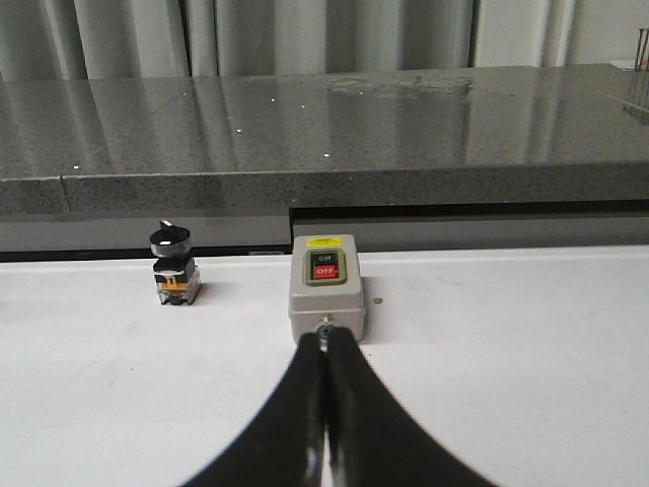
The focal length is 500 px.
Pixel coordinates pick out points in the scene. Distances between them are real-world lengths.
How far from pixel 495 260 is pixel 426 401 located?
0.218m

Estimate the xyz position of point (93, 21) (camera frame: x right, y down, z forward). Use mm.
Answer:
(-466, -430, 1032)

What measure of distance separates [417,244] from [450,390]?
211mm

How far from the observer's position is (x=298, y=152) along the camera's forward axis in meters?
0.551

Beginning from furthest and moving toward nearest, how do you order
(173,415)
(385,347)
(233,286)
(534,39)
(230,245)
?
(534,39), (230,245), (233,286), (385,347), (173,415)

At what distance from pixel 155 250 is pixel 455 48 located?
2.817 ft

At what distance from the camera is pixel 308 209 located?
1.728 ft

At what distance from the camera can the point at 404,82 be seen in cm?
92.6

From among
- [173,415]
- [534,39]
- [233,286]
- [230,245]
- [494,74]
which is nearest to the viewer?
[173,415]

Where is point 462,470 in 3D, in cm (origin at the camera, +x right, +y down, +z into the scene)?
(1.8, 3.0, 6.3)

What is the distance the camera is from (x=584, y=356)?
0.380 m

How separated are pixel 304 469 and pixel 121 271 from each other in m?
0.497

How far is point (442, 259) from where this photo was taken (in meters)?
0.519

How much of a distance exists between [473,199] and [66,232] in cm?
42.4

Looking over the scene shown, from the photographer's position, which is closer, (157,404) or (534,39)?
(157,404)

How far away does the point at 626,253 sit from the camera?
519mm

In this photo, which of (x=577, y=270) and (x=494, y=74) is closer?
(x=577, y=270)

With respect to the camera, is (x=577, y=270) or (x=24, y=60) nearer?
(x=577, y=270)

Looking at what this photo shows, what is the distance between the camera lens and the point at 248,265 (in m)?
0.519

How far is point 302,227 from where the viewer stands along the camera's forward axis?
1.744 feet

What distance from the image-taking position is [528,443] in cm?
31.0

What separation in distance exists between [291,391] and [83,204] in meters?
0.487

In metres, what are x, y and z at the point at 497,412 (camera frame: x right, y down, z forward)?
(0.117, 0.120, 0.334)
